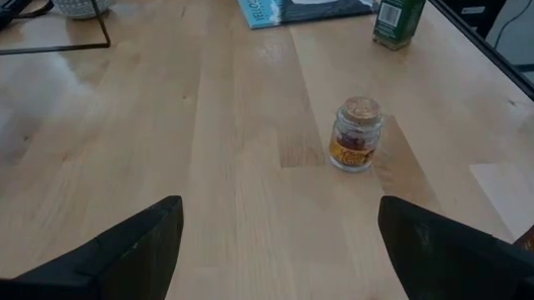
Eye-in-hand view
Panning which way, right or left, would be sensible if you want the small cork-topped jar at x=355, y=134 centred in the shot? Right
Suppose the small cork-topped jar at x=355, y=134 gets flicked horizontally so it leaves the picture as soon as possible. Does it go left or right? Right
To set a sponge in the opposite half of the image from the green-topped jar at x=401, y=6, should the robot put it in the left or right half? Left
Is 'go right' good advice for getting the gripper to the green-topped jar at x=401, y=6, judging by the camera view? Yes
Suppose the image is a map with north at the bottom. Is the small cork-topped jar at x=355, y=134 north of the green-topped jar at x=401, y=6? Yes
